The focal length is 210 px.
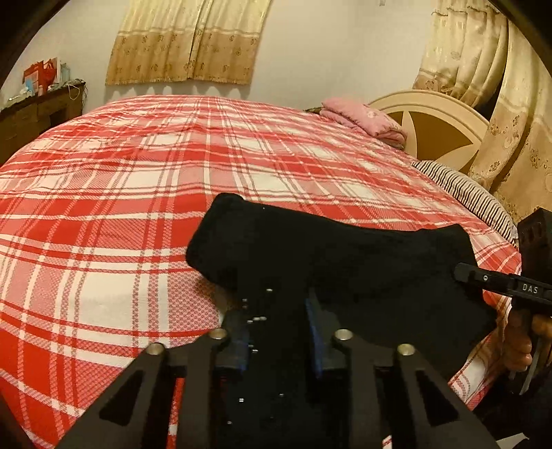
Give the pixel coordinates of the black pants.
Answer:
(345, 263)

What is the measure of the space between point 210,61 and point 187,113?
1599 millimetres

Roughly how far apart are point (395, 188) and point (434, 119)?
1.12 m

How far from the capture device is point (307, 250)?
5.39 inches

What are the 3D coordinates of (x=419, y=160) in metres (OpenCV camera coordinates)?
(0.950, -0.521, 1.131)

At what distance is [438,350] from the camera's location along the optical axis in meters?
0.11

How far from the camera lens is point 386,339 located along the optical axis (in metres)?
0.12

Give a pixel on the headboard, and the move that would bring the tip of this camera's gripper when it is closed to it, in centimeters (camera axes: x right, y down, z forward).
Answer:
[438,124], offset (103.2, -76.4, 78.9)

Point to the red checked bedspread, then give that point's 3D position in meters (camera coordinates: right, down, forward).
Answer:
[138, 179], at (-0.166, -0.070, 0.207)

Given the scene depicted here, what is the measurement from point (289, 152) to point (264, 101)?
1.97m

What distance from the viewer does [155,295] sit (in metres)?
0.12

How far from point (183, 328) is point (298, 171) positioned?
0.942 feet

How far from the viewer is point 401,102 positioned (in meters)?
1.16

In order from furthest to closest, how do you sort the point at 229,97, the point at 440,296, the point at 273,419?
the point at 229,97, the point at 440,296, the point at 273,419

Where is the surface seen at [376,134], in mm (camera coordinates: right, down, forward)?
(570, -596, 1030)

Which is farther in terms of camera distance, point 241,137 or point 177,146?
point 241,137

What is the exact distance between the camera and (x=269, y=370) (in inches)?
3.68

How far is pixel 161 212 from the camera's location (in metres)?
0.17

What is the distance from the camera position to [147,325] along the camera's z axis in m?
0.10

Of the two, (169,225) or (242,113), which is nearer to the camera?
(169,225)
